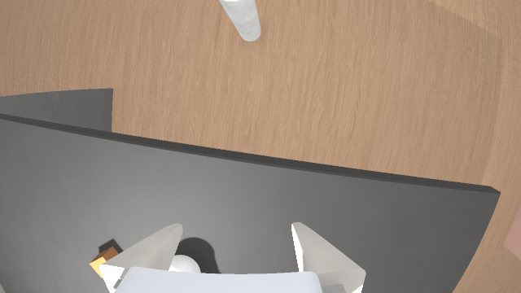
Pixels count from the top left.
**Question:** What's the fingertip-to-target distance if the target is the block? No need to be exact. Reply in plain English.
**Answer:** Straight-line range from the fingertips to the block: 0.25 m.

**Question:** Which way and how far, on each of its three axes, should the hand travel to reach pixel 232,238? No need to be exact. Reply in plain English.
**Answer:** Expressed in the hand's own frame, the displacement to pixel 232,238 is 0.02 m left, 0.08 m down and 0.11 m forward.

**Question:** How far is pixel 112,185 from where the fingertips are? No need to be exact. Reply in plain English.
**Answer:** The gap between the jaw tips and pixel 112,185 is about 0.20 m.

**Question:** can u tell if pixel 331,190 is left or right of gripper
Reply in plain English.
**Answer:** To reach pixel 331,190, the hand has to go right.

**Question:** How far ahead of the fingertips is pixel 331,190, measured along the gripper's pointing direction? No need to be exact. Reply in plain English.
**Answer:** The forward offset of pixel 331,190 from the gripper's fingertips along the gripper's pointing direction is 0.11 m.

